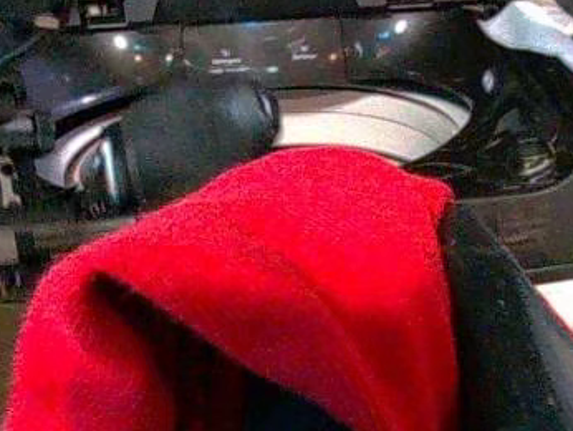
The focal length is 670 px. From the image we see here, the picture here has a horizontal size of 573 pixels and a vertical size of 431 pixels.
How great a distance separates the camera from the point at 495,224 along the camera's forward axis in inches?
14.89

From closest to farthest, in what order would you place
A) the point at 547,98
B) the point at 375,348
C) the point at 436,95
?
the point at 375,348
the point at 547,98
the point at 436,95

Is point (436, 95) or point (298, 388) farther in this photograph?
point (436, 95)

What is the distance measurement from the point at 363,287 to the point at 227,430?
0.071 ft

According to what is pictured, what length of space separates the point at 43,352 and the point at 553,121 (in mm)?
421

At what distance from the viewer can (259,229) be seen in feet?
0.211

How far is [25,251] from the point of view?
7.54 inches

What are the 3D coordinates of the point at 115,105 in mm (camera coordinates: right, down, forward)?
(-180, -117, 711)

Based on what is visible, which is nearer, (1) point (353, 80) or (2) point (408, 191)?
(2) point (408, 191)

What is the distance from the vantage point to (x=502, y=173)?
41.6 cm

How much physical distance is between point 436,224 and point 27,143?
176 millimetres

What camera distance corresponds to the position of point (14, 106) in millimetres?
223

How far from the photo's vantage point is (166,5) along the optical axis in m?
0.740

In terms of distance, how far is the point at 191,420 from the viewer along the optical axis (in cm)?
7.1

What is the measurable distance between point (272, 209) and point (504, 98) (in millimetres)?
479

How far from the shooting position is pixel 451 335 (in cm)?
6.6

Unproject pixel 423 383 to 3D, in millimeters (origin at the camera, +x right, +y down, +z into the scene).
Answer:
(12, 15, 61)

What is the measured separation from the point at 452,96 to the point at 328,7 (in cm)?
16.9

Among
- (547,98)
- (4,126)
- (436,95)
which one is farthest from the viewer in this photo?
(436,95)

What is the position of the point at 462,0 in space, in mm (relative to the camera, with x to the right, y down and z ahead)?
(181, -223, 670)

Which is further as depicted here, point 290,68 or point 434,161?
point 290,68

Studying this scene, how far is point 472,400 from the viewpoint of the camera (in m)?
0.061
